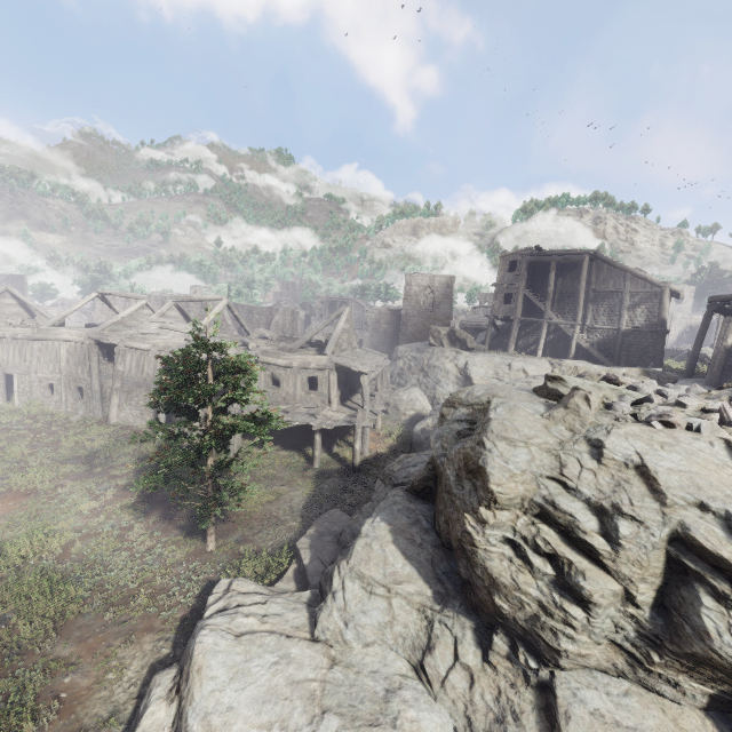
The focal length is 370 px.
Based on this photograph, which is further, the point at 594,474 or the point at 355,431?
the point at 355,431

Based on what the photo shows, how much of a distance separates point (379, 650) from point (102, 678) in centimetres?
640

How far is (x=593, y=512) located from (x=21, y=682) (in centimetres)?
1250

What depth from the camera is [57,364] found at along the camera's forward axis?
25266 millimetres

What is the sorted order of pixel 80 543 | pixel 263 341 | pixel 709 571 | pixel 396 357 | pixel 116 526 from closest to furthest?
pixel 709 571 → pixel 80 543 → pixel 116 526 → pixel 263 341 → pixel 396 357

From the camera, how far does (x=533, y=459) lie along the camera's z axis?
723 centimetres

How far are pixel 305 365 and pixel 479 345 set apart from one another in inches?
683

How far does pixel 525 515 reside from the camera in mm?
6910

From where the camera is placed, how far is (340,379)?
23.7 metres

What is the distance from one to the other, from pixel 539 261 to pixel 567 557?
28.9 m

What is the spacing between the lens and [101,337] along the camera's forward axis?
79.7 ft

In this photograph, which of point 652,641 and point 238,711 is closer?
point 652,641

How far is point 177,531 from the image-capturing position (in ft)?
45.0

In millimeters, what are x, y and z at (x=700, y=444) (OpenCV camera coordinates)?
(6181, 1447, 6762)

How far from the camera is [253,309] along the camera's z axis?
48844mm

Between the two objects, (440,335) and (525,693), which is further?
(440,335)

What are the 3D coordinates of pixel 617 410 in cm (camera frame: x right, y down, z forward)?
(599, 105, 873)

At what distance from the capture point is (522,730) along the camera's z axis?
19.5 feet

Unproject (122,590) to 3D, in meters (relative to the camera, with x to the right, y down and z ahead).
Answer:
(-7.13, 6.59, 10.73)

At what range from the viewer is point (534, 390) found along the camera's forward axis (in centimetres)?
1037

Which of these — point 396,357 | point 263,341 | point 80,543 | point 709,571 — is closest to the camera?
point 709,571

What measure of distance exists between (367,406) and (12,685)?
52.9 feet

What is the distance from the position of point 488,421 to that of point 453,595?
385 centimetres
